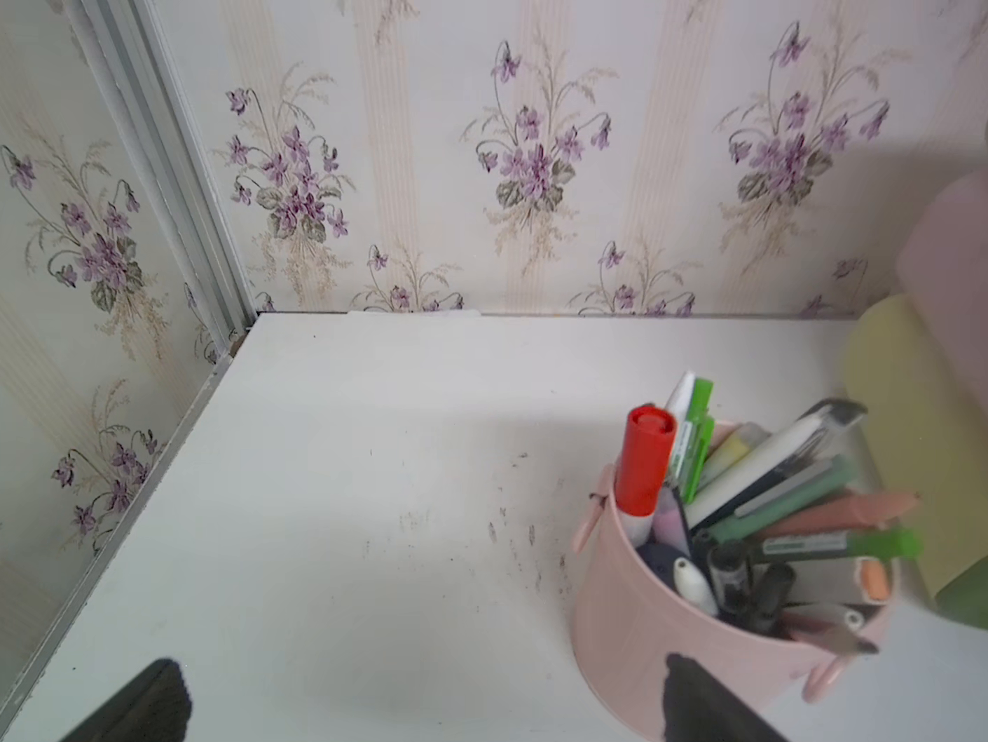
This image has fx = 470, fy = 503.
How far does the hand need to go straight ahead to be even with the pink plastic pen cup at <642, 642> in millimetres?

64 millimeters

Say whether the arm needs to shift left or right to align with the pink plastic pen cup at <642, 642>.

right

What is the depth value of the green marker at <825, 545> in millimetres?

165 millimeters

From the jaws, how far left or right is the green marker at <825, 545> in millimetres?

right: 137 millimeters

